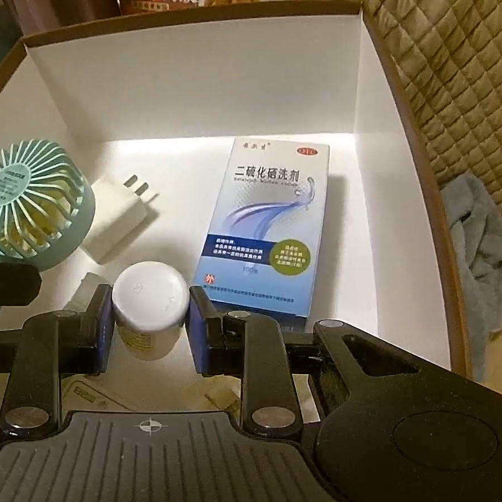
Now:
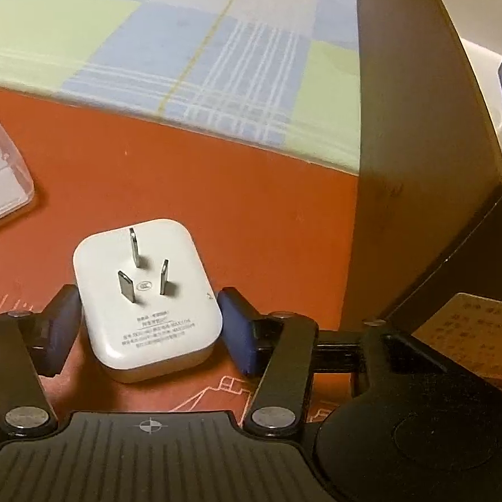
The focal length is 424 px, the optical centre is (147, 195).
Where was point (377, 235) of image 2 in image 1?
out of view
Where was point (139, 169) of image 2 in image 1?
out of view
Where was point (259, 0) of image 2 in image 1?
out of view
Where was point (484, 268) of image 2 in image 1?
on the gripper
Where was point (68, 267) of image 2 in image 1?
out of view
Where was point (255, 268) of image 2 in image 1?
out of view
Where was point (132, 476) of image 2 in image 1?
on the gripper
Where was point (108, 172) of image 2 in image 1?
out of view
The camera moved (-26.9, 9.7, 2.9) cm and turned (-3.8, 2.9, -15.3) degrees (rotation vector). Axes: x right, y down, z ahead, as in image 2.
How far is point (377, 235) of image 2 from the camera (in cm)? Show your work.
In image 1: out of view, so can't triangulate
Estimated depth ≈ 15.4 cm
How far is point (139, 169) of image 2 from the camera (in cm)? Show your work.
In image 1: out of view, so can't triangulate
Estimated depth ≈ 22.9 cm
